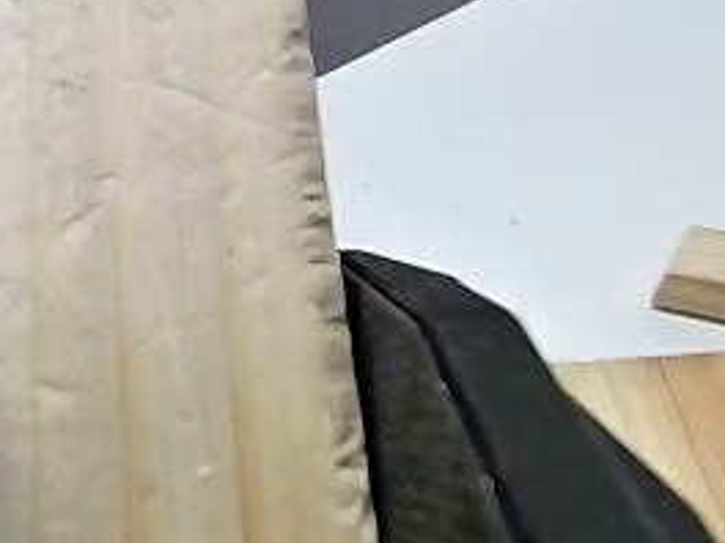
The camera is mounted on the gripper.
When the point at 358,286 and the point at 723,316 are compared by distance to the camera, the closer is the point at 358,286.
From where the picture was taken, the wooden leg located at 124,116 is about 3.3 inches away.
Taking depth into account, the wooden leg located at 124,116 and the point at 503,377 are 1.8 inches apart.
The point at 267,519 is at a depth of 3.0 inches.
